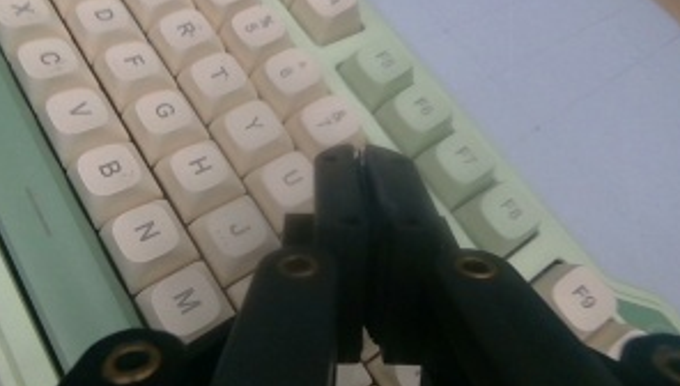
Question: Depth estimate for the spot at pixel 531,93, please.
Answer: The distance from the camera to the spot at pixel 531,93 is 8.7 inches.

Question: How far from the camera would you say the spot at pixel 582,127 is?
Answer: Seen from the camera, the spot at pixel 582,127 lies at a depth of 8.7 inches.

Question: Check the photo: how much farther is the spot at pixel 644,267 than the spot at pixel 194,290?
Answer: How much farther the spot at pixel 644,267 is than the spot at pixel 194,290 from the camera: 3.3 inches.

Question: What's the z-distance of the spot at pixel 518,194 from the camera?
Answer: The camera sees the spot at pixel 518,194 at a depth of 5.5 inches.

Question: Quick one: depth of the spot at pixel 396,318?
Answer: The spot at pixel 396,318 is at a depth of 3.2 inches.

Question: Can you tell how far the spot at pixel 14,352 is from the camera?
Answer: From the lens, the spot at pixel 14,352 is about 4.1 inches away.

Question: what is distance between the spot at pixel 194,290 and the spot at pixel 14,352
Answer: Going straight from the spot at pixel 194,290 to the spot at pixel 14,352 covers 1.5 inches.

